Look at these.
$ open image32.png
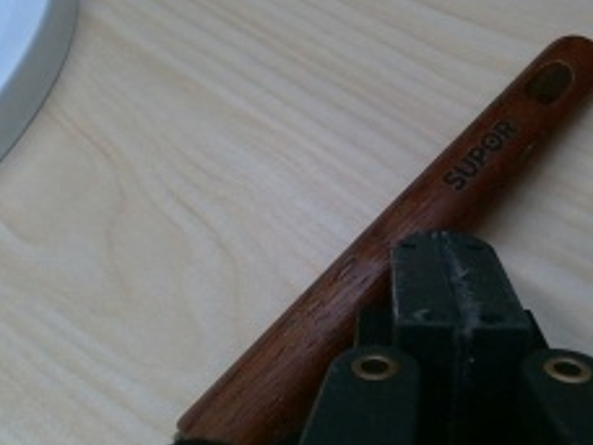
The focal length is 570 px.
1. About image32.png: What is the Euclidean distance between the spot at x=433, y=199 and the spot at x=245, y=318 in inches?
2.0 inches
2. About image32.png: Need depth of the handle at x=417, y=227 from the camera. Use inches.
3.8 inches
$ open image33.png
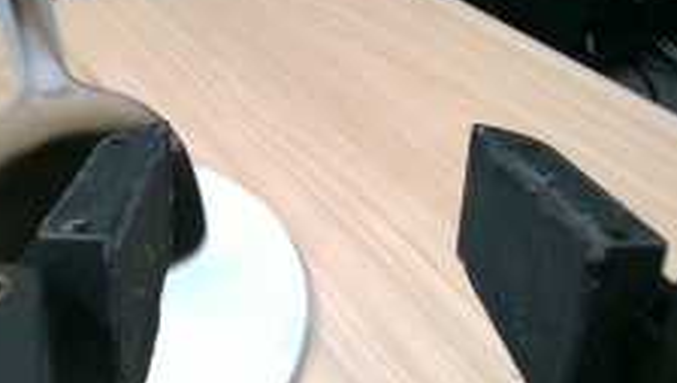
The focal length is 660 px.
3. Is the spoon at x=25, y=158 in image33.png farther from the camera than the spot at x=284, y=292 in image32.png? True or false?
true
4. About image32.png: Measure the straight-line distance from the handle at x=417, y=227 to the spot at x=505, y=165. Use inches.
1.5 inches
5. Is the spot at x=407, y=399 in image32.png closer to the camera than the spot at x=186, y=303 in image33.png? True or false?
true
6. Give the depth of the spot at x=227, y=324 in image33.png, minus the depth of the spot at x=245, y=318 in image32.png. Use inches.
8.1 inches
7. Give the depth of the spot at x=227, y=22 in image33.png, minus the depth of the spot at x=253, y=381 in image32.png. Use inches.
17.8 inches
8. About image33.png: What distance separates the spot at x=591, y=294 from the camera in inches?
3.0 inches
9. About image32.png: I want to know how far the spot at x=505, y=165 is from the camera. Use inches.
4.7 inches
